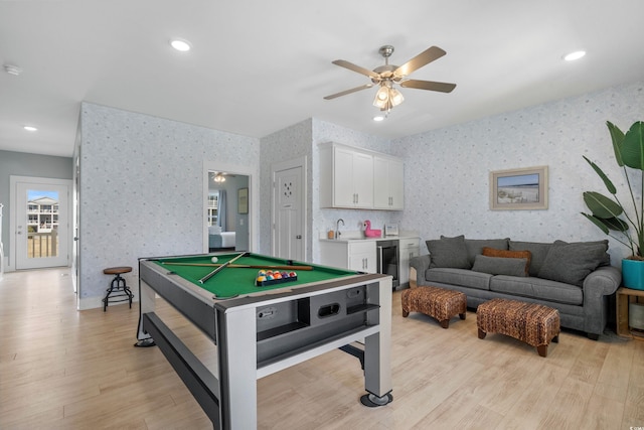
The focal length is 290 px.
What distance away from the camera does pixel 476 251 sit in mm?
4160

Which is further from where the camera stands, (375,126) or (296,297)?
(375,126)

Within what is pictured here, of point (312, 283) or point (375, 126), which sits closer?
point (312, 283)

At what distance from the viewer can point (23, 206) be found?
6.63m

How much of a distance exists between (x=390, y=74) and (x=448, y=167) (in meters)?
2.80

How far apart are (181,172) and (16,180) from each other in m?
4.96

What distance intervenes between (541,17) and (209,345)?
383 centimetres

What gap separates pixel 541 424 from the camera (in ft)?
5.42

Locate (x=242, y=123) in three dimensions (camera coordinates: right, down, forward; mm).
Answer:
(-1249, -1430, 4598)

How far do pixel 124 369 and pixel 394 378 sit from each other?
2.09 meters

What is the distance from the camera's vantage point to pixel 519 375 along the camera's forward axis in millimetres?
2189

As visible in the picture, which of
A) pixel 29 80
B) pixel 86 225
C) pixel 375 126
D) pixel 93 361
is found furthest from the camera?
pixel 375 126

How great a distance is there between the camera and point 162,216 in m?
4.39

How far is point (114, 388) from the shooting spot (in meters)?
2.04

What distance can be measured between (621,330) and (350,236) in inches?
128

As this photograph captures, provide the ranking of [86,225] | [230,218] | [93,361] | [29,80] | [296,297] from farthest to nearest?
[230,218] > [86,225] > [29,80] > [93,361] > [296,297]

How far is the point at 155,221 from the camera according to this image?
14.2 ft

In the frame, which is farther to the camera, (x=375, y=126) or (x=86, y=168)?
(x=375, y=126)

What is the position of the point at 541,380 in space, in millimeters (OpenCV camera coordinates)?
(1579, 1185, 2115)

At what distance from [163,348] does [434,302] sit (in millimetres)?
2572

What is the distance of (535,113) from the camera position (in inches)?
155

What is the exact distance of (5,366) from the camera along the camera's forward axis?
2.34 metres

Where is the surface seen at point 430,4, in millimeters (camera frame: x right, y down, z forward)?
(758, -1474, 2064)
